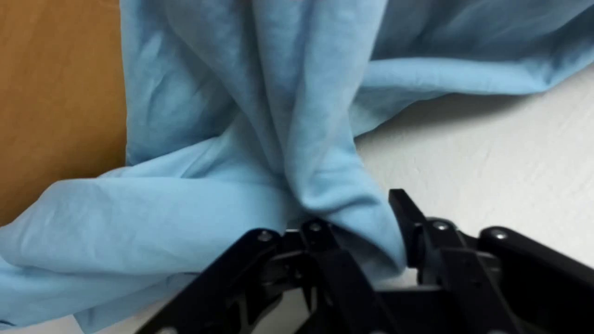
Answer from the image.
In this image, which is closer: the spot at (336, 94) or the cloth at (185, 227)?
spot at (336, 94)
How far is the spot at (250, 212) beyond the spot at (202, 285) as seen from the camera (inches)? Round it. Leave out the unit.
3
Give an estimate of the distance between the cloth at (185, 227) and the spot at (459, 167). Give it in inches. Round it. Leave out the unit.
6
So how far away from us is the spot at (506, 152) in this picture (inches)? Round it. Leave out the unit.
8
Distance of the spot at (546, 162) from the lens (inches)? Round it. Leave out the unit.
7
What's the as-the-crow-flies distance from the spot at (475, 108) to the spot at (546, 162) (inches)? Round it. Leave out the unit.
2
